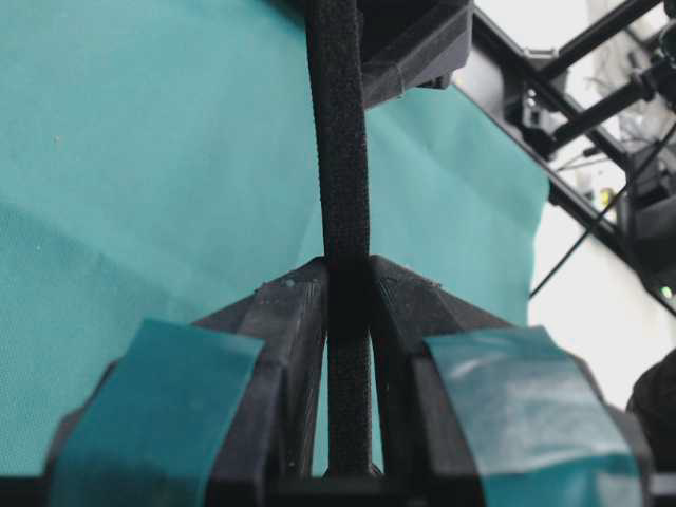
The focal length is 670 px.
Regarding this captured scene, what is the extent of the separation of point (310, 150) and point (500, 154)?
26.2cm

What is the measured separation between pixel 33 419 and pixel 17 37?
0.218 metres

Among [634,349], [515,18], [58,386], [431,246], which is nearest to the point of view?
[58,386]

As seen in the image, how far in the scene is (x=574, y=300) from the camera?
2.105 feet

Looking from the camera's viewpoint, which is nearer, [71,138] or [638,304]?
[71,138]

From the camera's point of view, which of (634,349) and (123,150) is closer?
(123,150)

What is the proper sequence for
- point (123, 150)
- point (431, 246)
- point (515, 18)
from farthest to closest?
point (515, 18), point (431, 246), point (123, 150)

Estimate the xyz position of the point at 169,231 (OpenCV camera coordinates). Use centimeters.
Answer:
(-8.8, -1.0, 37.8)

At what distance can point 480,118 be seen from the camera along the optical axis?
68.8 centimetres

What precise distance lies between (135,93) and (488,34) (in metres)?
0.486

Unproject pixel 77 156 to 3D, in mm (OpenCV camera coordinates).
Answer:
(-135, -50, 363)

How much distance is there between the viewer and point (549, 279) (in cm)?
61.0

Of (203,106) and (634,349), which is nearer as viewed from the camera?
(203,106)

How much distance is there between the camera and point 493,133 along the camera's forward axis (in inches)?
27.00

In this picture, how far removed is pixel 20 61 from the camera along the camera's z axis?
1.209 feet

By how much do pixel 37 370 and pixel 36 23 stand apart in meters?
0.211

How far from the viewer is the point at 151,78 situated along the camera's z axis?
1.398 ft

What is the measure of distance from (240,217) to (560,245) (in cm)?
38.8

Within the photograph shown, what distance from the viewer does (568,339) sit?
1.974 ft

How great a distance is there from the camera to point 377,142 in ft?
1.815

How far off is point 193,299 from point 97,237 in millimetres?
60

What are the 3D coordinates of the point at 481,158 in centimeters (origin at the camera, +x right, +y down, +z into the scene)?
(14.9, -8.7, 64.6)

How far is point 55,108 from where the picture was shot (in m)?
0.369
